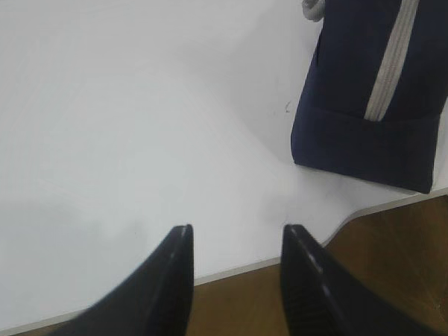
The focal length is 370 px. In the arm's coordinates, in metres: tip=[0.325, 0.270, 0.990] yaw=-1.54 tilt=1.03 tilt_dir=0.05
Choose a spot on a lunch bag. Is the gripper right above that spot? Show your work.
Lunch bag: pixel (372, 86)
Spot straight below the gripper: below the picture
Error right in the picture ≈ 0.101 m
Error up in the picture ≈ 0.167 m
Picture right, in the arm's axes = (cos(yaw), sin(yaw)) = (cos(-1.54), sin(-1.54)) = (0.031, -1.000)
Picture up, in the arm's axes = (-sin(yaw), cos(yaw)) = (1.000, 0.031)
Move = error right · picture right + error up · picture up = 0.101 · (0.031, -1.000) + 0.167 · (1.000, 0.031) = (0.170, -0.096) m
New position = tip + move = (0.325, 0.270) + (0.170, -0.096) = (0.495, 0.174) m
Distance to move = √(0.170² + (-0.096)²) = 0.195 m
Lined up (within 0.02 m)? 0.195 ≥ 0.02, so no
